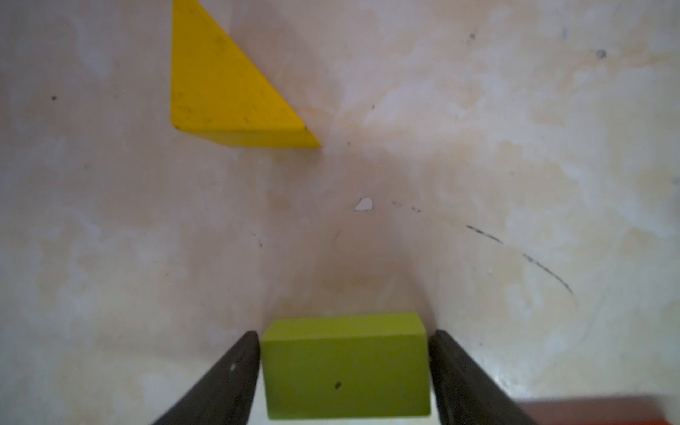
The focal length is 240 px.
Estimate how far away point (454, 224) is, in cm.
9.4
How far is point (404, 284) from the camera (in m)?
0.097
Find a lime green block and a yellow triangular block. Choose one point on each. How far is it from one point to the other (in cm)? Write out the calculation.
Lime green block: at (341, 366), depth ≈ 8.6 cm
Yellow triangular block: at (227, 105), depth ≈ 7.0 cm
Offset in the image plane ≈ 8.8 cm
Depth offset = 8.6 − 7.0 = 1.6 cm
Total distance = √(offset in the image plane² + depth offset²) = √(8.8² + 1.6²) = 8.9 cm
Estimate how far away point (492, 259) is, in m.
0.094
